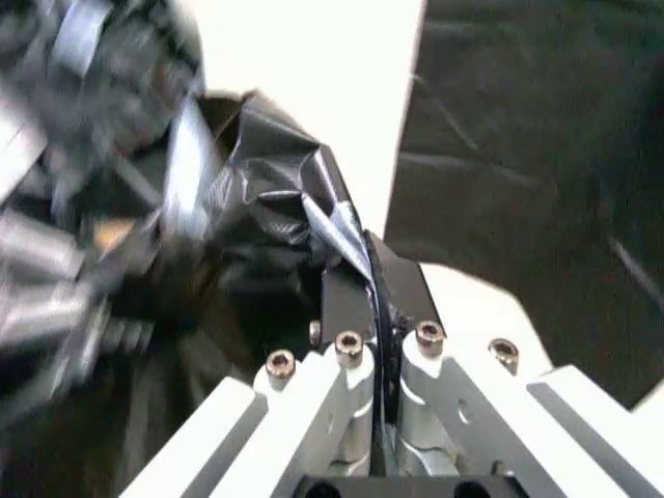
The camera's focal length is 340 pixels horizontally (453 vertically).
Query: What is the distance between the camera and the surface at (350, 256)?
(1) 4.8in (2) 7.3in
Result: (1)
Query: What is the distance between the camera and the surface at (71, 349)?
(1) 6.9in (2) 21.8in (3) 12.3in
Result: (1)
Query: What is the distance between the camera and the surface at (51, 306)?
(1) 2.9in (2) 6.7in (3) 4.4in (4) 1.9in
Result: (2)
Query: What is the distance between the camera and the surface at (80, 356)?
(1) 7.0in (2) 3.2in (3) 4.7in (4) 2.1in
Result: (1)
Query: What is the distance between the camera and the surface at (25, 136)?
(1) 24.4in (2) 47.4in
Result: (1)
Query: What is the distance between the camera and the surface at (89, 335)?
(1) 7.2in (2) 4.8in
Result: (1)
